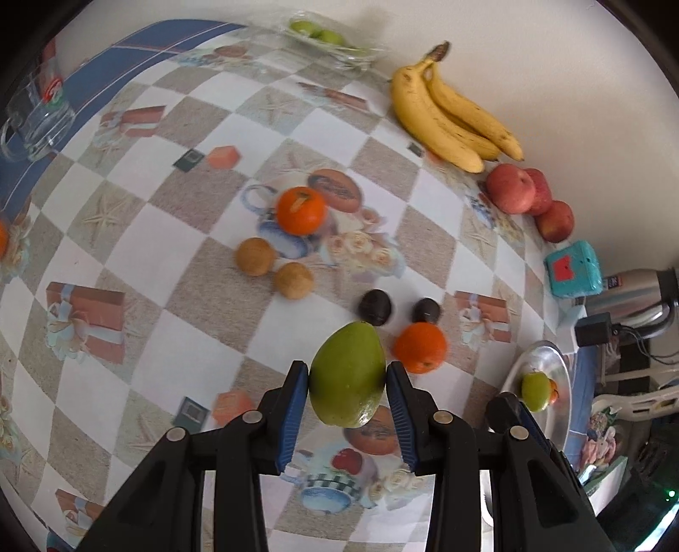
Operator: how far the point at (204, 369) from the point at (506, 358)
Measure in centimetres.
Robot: 29.5 centimetres.
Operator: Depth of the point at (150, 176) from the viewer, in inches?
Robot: 6.1 inches.
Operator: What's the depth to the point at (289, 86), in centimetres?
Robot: 22.3 centimetres.
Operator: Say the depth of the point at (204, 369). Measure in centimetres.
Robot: 14.9 centimetres.
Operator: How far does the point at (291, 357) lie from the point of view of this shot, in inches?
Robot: 6.8 inches.
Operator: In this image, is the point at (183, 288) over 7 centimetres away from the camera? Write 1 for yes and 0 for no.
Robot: 1
